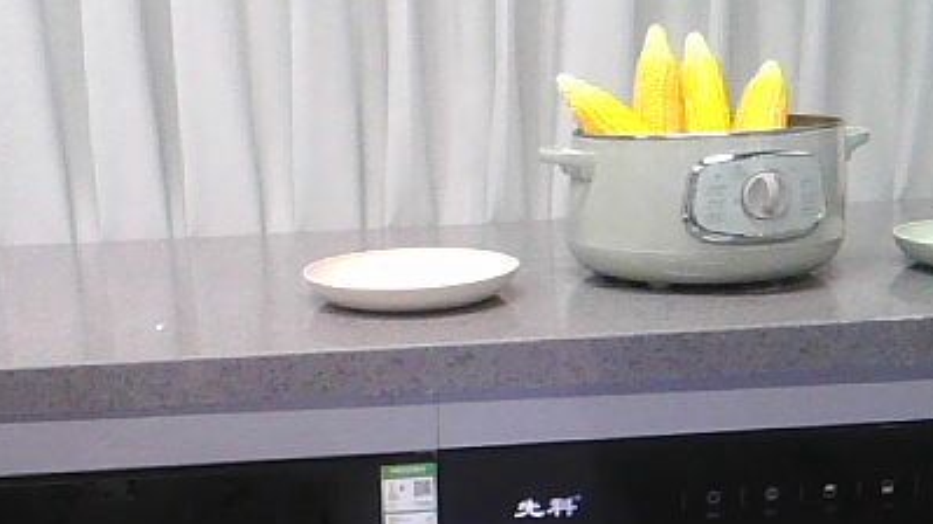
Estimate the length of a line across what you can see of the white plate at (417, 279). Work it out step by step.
True size ≈ 18.4 cm
Opposite edges: (307, 279), (508, 279)
Apparent size = 508 − 307 = 201 px
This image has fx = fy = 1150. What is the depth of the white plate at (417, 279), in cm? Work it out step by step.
Depth = focal length × true size / apparent size = 1150 × 18.4 / 201 = 105.3 cm
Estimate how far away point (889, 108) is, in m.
1.476
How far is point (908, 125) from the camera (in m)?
1.464
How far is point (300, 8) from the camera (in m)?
1.405
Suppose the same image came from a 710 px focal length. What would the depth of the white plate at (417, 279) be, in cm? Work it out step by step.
Depth = focal length × true size / apparent size = 710 × 18.4 / 201 = 65.0 cm
